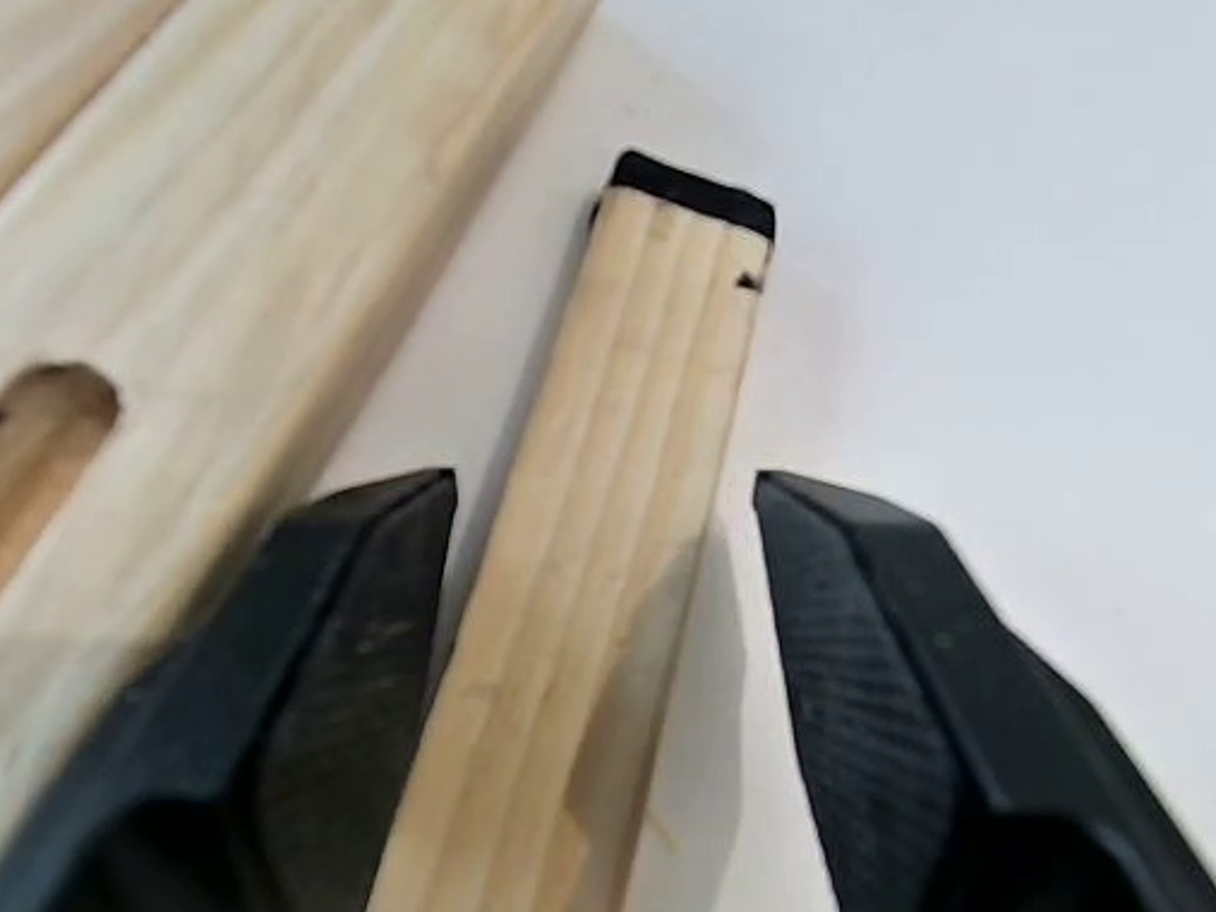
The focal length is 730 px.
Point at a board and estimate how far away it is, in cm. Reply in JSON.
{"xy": [502, 884], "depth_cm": 8.1}
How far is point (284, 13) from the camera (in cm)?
9.1
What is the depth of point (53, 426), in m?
0.073
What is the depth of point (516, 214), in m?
0.118
